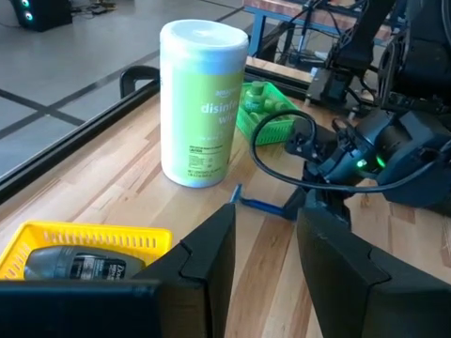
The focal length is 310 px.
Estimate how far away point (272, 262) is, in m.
0.385
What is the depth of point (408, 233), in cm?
45.8
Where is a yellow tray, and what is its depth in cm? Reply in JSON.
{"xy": [140, 242], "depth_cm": 33.1}
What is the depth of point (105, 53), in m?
2.934
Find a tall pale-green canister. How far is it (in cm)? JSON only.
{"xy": [203, 45], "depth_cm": 33.1}
